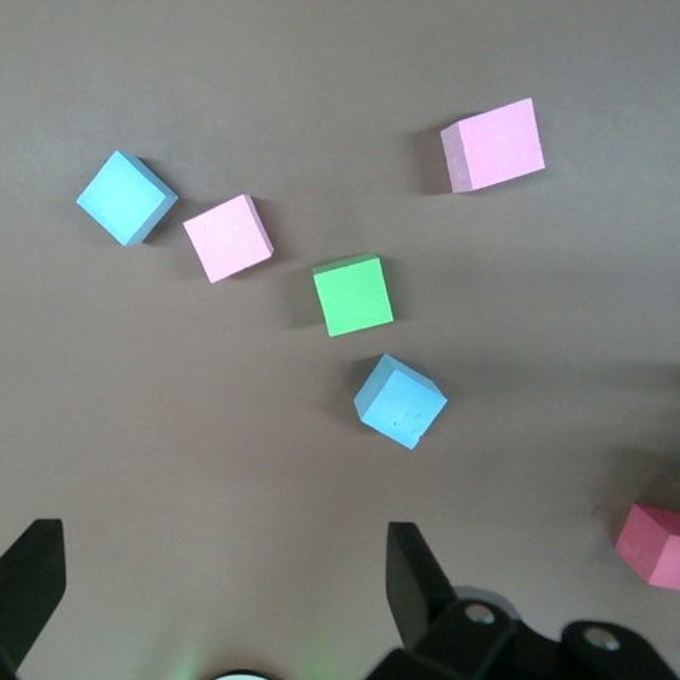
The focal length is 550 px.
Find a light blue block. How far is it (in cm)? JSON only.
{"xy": [128, 197], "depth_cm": 49.2}
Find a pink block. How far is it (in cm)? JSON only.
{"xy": [492, 148], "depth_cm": 46.4}
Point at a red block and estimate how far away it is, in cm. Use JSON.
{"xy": [662, 544], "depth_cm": 54.8}
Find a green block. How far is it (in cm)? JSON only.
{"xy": [350, 284], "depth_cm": 49.7}
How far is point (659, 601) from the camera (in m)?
0.627
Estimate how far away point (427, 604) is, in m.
0.115
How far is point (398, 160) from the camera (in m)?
0.527
